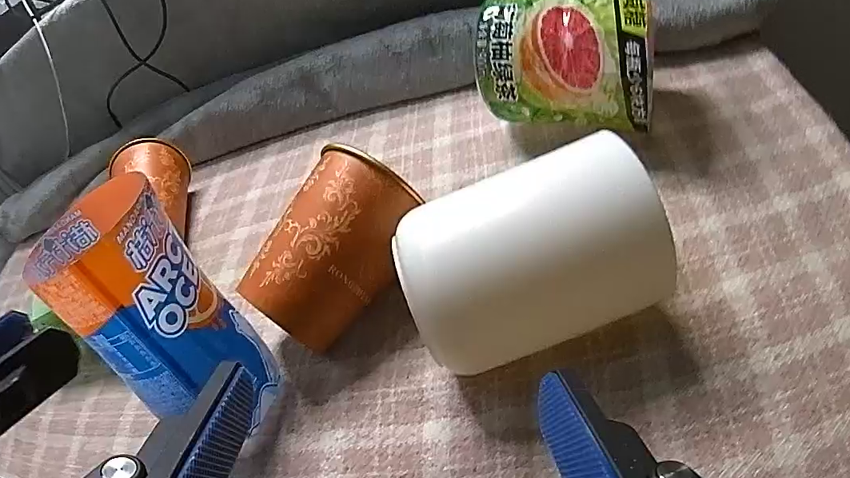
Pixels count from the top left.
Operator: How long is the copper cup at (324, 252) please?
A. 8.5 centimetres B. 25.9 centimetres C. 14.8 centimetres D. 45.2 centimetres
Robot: A
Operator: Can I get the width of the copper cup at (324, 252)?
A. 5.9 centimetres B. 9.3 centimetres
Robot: A
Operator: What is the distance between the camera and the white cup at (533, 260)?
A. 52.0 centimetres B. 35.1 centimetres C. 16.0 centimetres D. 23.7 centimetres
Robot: C
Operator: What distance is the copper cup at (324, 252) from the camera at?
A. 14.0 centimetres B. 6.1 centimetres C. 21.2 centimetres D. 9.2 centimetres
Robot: C
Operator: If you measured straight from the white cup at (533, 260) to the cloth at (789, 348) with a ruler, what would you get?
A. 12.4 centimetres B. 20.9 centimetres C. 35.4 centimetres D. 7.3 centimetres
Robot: A
